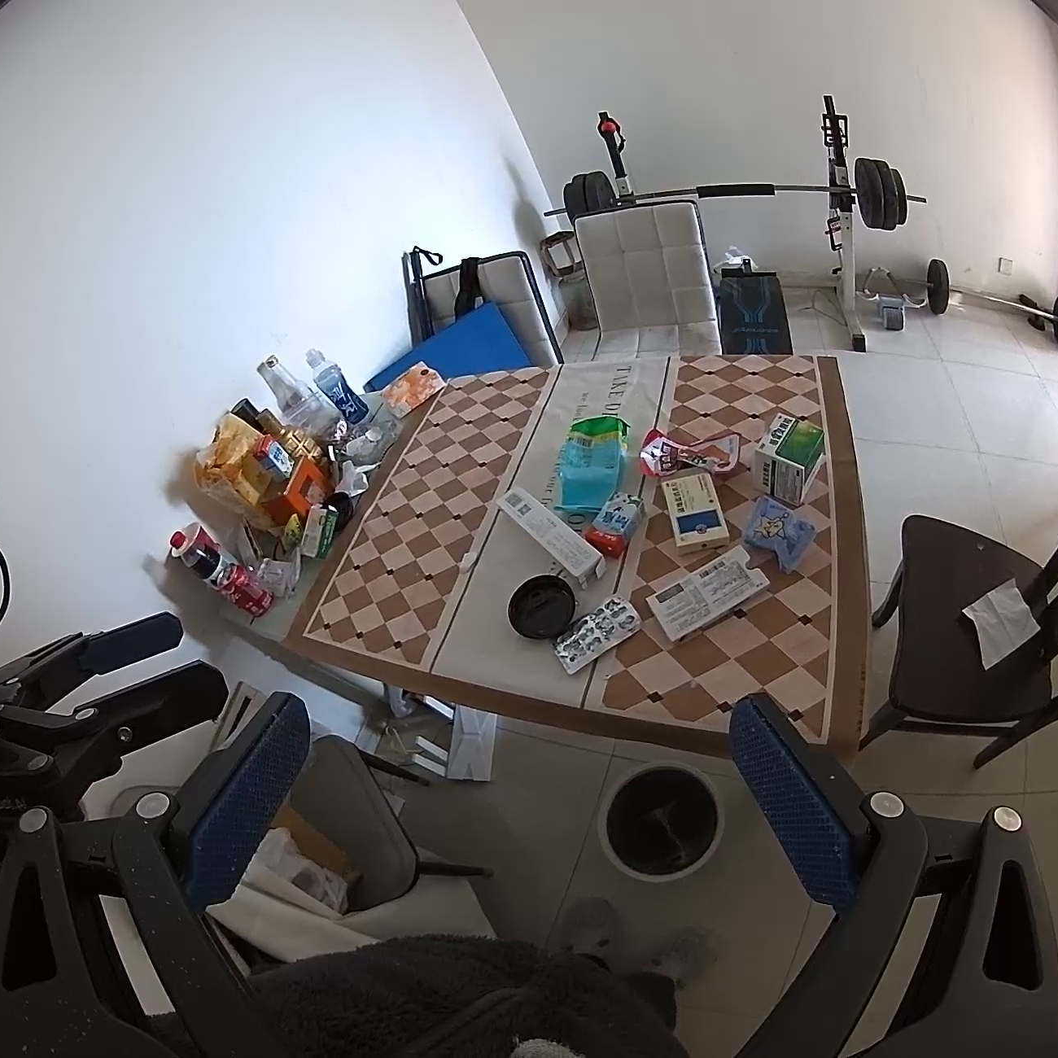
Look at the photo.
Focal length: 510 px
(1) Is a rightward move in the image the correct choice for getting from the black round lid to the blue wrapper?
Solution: yes
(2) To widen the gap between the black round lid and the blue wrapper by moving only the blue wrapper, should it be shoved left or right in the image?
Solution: right
